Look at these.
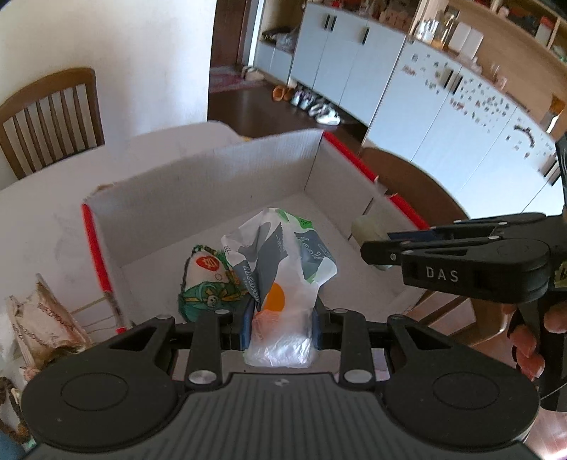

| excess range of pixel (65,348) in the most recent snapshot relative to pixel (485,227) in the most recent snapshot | 3.6 cm. |
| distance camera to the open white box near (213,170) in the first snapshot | 26.1 cm. |
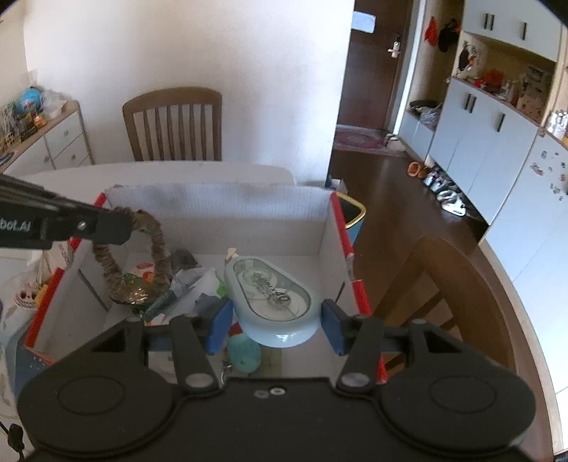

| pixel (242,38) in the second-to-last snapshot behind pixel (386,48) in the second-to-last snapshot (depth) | 93.0 cm. |
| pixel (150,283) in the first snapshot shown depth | 25.8 cm. |
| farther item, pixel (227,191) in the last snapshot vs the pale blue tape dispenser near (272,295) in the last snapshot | Pixel (227,191) in the last snapshot. |
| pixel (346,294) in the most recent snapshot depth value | 22.4 cm. |
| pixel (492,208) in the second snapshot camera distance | 134.8 cm. |
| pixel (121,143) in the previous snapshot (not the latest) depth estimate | 38.8 cm. |
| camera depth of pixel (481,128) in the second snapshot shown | 133.2 cm. |
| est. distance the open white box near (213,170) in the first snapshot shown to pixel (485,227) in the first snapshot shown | 24.9 cm. |
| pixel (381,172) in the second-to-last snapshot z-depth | 49.2 cm. |
